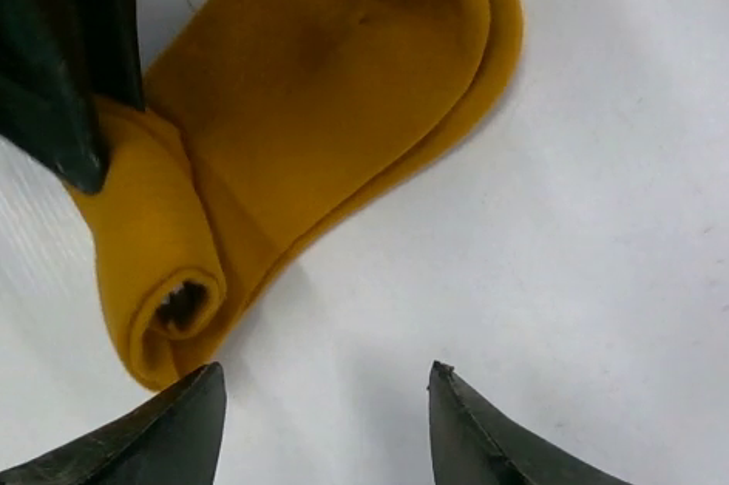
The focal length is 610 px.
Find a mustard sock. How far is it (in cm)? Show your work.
Pixel: (339, 61)
Edge pixels: (194, 22), (356, 208)
Span in the image = √((356 - 194)² + (208 - 22)²) = 247 px
Real span ≈ 8.2 cm
Distance = focal length · real span / span in the image = 610 · 8.2 / 247 = 20.3 cm
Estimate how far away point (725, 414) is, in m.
0.215
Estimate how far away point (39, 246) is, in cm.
22.0
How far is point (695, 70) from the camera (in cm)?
20.1
